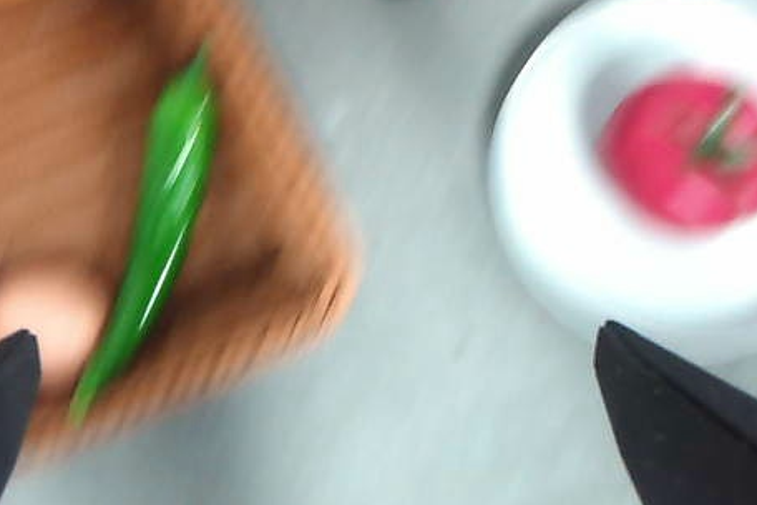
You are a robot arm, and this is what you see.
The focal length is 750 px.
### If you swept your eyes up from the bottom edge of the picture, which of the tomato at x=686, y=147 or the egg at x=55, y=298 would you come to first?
The egg.

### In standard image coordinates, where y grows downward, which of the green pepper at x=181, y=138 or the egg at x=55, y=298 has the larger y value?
The egg.

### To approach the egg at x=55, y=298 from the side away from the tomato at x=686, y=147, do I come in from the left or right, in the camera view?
Left.

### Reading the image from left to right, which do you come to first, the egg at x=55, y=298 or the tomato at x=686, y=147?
The egg.

